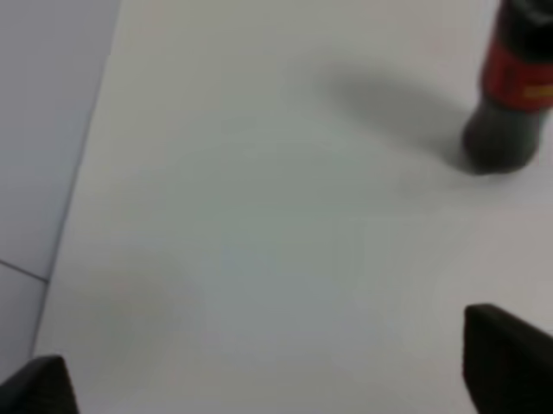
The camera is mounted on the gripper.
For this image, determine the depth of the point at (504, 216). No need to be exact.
17 in
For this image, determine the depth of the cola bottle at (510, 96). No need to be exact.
14 in
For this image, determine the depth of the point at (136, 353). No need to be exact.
18 in
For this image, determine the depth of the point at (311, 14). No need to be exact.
23 in
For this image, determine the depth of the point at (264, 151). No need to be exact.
20 in
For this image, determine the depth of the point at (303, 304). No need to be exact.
17 in
